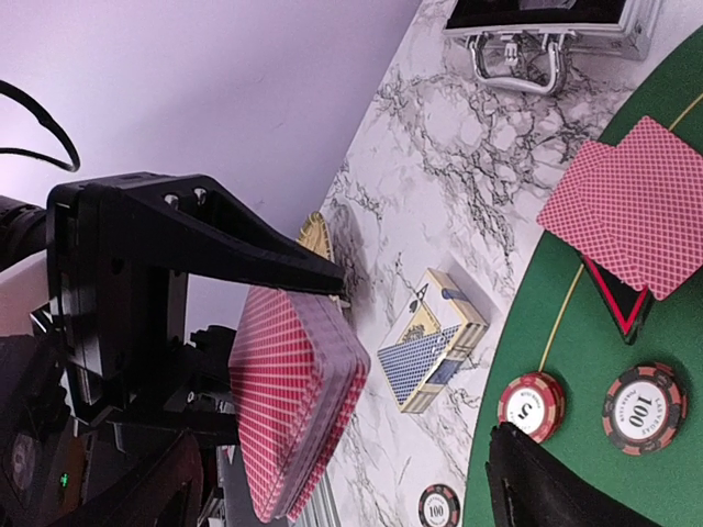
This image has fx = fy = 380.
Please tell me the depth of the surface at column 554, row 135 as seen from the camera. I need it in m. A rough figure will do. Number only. 0.22
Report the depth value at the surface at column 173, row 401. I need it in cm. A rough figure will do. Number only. 14
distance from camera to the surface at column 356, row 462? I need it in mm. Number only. 326
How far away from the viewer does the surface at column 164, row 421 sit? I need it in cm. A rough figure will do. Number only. 13
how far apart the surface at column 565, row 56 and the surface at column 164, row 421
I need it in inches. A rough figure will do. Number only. 13
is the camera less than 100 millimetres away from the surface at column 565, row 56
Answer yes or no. no
